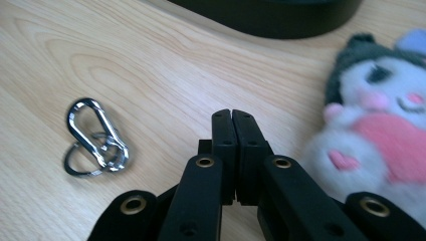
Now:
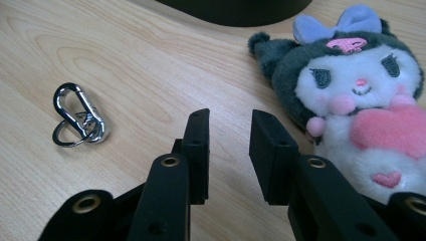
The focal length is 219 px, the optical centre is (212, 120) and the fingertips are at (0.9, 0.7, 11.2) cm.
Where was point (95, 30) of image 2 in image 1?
[114, 36]
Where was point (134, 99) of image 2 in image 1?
[160, 119]
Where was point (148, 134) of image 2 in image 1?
[178, 162]
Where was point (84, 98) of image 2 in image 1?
[105, 118]
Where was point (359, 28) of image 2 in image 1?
out of view
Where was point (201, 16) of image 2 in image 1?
[234, 26]
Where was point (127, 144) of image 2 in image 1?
[152, 174]
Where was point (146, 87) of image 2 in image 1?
[174, 105]
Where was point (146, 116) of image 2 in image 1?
[175, 141]
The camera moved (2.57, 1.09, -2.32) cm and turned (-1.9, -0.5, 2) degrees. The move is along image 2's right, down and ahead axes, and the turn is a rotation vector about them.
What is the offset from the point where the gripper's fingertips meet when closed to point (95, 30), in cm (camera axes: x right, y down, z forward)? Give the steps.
Match in image 1: (114, 36)
Lens distortion: small
Without the rotation = (114, 36) rotated by (1.9, 0.5, -2) degrees = (112, 31)
Parallax in x = 112 - 95 = 17 px
Pixels from centre = 112 - 212 = -100 px
Depth = (focal length * move right - pixels from centre * move ahead) / parallax = (219 * 2.57 - (-100) * (-2.32)) / 17 = (562.83 - 232) / 17 = 330.83 / 17 = 19.5 cm
Right of the camera = (x - centre x) * depth / focal length = (95 - 212) * 19.5 / 219 = -10.4 cm
Down from the camera = (y - centre y) * depth / focal length = (30 - 120) * 19.5 / 219 = -8.0 cm
From the fingertips = (right, down, depth) - fingertips = (-10.4, -8.0, 19.5) - (0.9, 0.7, 11.2) = (-11.3, -8.7, 8.3) cm
Between the fingers? no
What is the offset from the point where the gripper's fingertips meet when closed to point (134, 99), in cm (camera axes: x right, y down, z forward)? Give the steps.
Match in image 1: (160, 119)
Lens distortion: small
Without the rotation = (160, 119) rotated by (1.9, 0.5, -2) degrees = (162, 114)
Parallax in x = 162 - 134 = 28 px
Pixels from centre = 162 - 212 = -50 px
Depth = (focal length * move right - pixels from centre * move ahead) / parallax = (219 * 2.57 - (-50) * (-2.32)) / 28 = (562.83 - 116) / 28 = 446.83 / 28 = 16.0 cm
Right of the camera = (x - centre x) * depth / focal length = (134 - 212) * 16.0 / 219 = -5.7 cm
Down from the camera = (y - centre y) * depth / focal length = (99 - 120) * 16.0 / 219 = -1.5 cm
From the fingertips = (right, down, depth) - fingertips = (-5.7, -1.5, 16.0) - (0.9, 0.7, 11.2) = (-6.6, -2.2, 4.8) cm
Between the fingers? no
